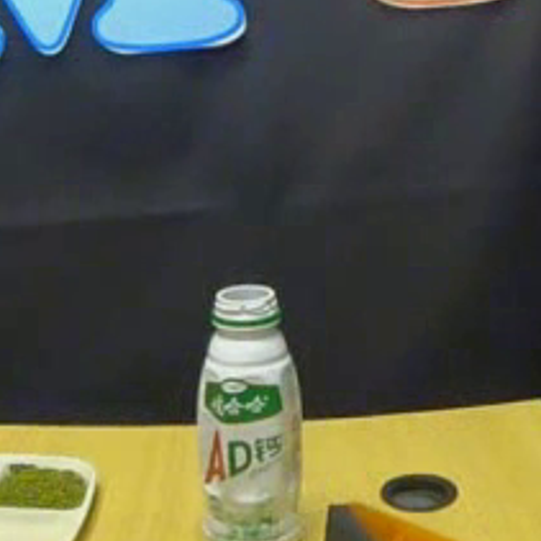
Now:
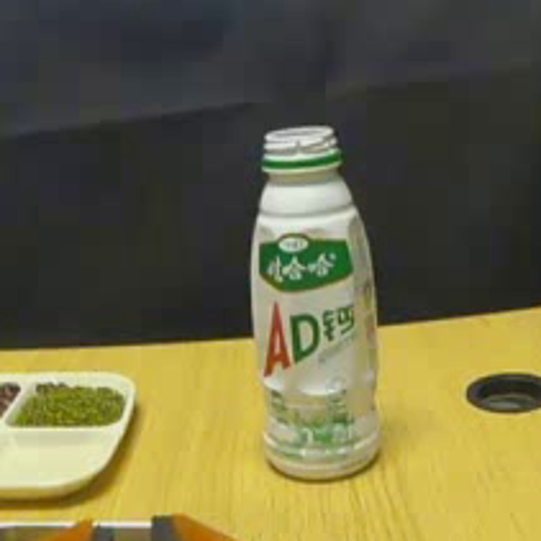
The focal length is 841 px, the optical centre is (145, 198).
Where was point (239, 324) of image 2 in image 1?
[188, 424]
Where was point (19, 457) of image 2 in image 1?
out of view
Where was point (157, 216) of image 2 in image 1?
[122, 309]
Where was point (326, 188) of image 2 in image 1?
[265, 342]
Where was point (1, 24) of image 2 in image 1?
out of view
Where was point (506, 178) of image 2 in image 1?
[440, 284]
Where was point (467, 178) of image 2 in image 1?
[405, 283]
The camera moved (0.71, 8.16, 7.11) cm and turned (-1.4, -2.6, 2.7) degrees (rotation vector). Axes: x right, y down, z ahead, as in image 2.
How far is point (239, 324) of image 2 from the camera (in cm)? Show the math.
Match in image 1: (188, 424)
Lens distortion: too large to triangulate
Depth ≈ 73.7 cm
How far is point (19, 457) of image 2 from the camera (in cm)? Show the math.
Match in image 1: out of view, so can't triangulate
Depth ≈ 43.9 cm
